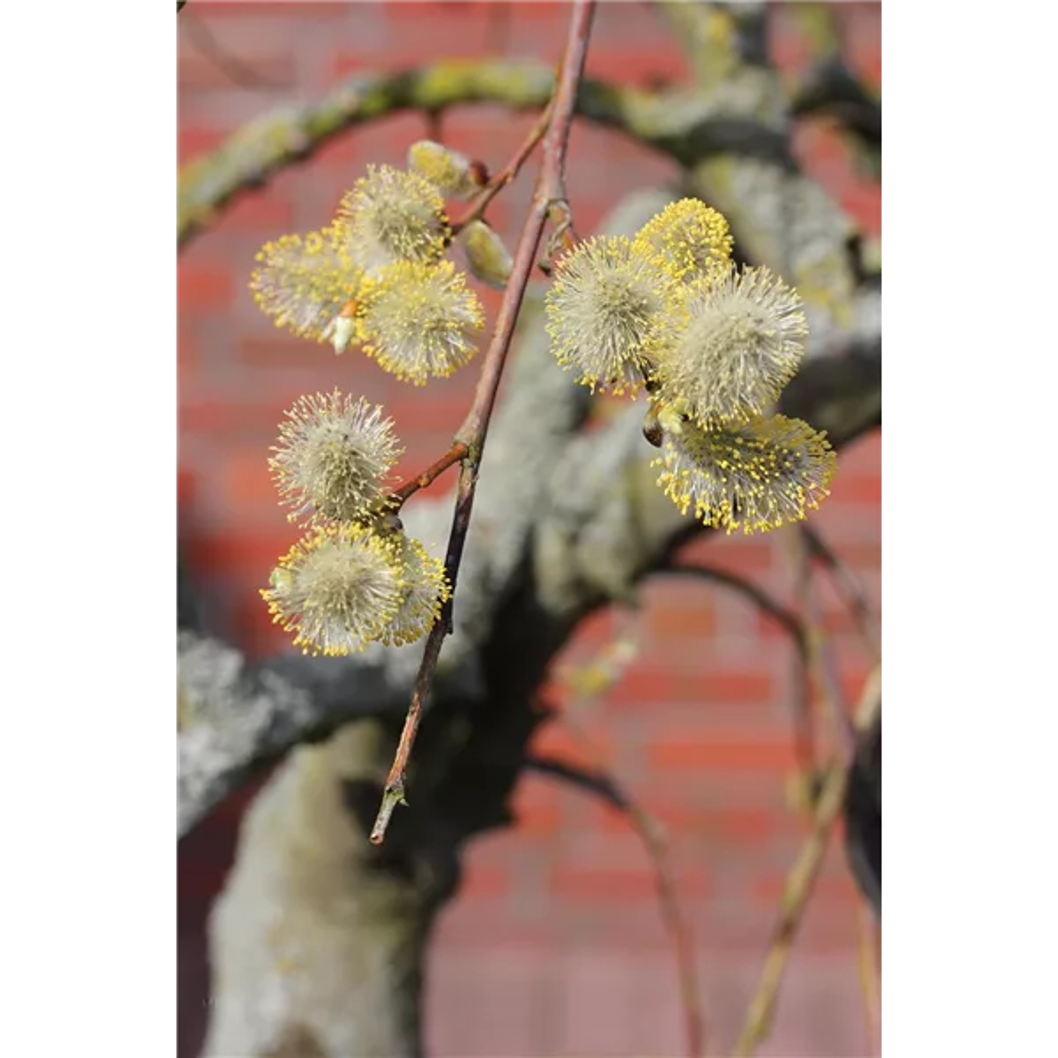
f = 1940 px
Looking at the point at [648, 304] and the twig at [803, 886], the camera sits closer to the point at [648, 304].
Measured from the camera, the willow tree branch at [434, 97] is 38.9 in away.
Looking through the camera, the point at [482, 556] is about 37.7 in away.
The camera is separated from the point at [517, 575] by 38.3 in.
